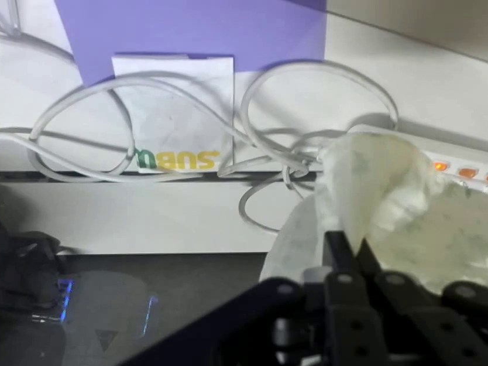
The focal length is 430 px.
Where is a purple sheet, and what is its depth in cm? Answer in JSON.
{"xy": [268, 33], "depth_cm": 43.7}
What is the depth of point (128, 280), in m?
0.727
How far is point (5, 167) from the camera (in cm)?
54.8
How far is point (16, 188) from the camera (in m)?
0.576
